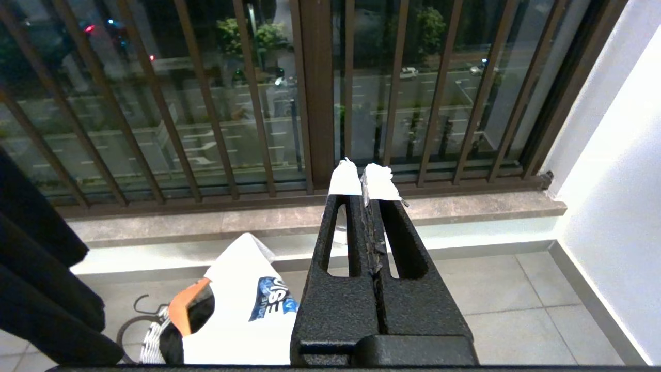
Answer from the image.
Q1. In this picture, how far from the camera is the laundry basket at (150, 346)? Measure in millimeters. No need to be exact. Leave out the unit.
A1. 808

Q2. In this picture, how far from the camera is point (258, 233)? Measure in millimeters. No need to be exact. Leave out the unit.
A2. 1115

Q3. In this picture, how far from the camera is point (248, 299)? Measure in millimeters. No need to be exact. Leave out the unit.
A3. 843

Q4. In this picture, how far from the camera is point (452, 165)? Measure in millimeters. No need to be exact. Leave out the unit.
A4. 1140

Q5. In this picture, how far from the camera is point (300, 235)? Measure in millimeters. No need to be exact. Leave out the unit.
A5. 1168

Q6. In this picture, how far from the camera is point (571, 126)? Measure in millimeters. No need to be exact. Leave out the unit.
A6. 1013

